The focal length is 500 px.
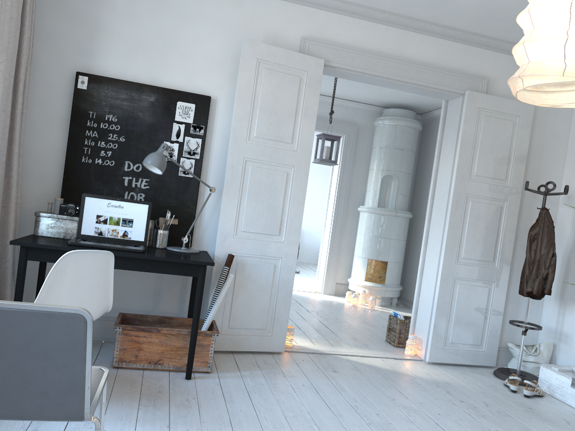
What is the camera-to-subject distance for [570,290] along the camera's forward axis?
430 centimetres

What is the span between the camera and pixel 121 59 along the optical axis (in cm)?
362

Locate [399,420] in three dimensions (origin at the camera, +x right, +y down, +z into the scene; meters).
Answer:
(0.66, 1.16, 2.95)

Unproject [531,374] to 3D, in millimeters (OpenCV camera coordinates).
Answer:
(2078, 1273, 4241)

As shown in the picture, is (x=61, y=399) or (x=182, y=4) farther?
(x=182, y=4)

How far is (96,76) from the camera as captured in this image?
3.53 metres

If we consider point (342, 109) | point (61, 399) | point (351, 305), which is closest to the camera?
point (61, 399)

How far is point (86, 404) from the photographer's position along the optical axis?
4.81ft

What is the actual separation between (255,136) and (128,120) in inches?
36.5

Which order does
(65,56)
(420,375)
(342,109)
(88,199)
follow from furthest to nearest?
(342,109) → (420,375) → (65,56) → (88,199)

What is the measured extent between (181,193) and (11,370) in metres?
2.41

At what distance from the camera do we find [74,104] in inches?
138

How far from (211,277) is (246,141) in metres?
1.05

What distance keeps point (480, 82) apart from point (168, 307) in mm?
3190

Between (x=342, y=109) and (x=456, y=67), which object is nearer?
(x=456, y=67)

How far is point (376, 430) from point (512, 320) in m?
2.10

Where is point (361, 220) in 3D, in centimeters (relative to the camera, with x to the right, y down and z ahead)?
(105, -5, 701)

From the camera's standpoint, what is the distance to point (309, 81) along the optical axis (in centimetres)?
386

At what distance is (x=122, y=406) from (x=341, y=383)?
59.2 inches

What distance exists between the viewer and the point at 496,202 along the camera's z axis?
432 cm

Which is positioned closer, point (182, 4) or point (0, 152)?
point (0, 152)

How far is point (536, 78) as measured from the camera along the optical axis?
1405mm

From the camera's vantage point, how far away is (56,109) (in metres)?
3.54
